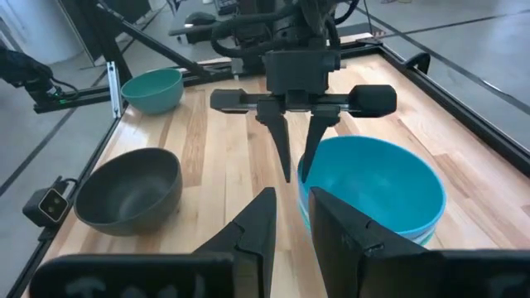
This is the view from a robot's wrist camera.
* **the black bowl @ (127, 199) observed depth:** 43.5 centimetres
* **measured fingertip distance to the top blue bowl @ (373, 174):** 27.3 centimetres
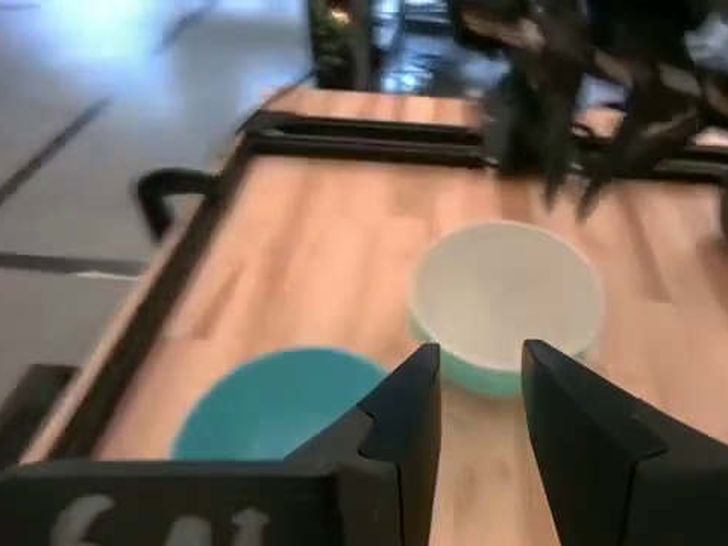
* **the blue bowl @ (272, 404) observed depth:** 34.9 centimetres
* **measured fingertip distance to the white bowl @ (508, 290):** 31.1 centimetres
